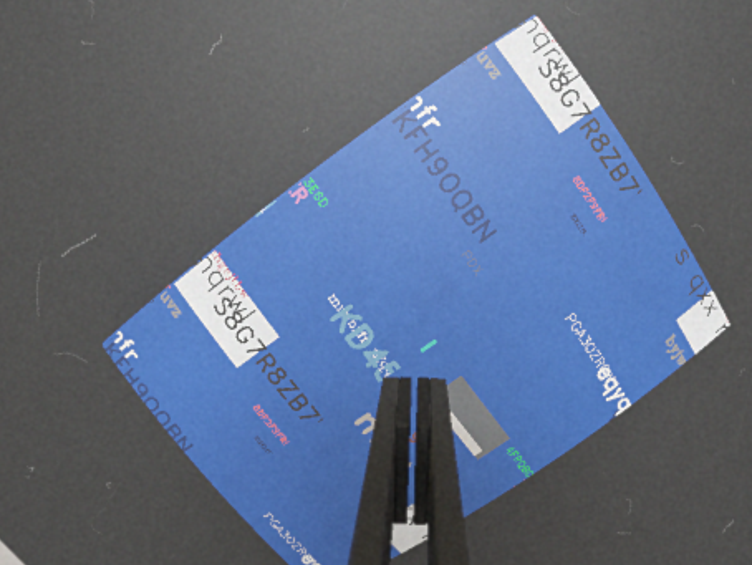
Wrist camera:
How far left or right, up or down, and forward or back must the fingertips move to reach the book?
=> right by 0.003 m / up by 0.014 m / forward by 0.086 m
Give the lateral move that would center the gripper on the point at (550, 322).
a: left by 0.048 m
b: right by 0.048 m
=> b
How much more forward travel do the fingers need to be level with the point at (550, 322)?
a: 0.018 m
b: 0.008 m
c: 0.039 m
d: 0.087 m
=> d
